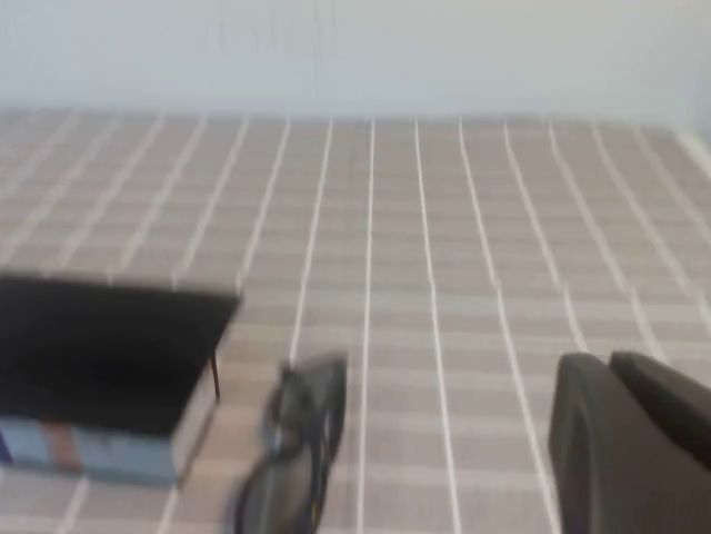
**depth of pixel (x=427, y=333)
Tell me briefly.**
Its depth is about 46.1 centimetres.

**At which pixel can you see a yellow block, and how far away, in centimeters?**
I don't see a yellow block.

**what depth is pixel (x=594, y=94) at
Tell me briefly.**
Estimated at 74.0 centimetres.

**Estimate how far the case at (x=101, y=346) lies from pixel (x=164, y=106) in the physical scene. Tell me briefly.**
About 46.1 centimetres.

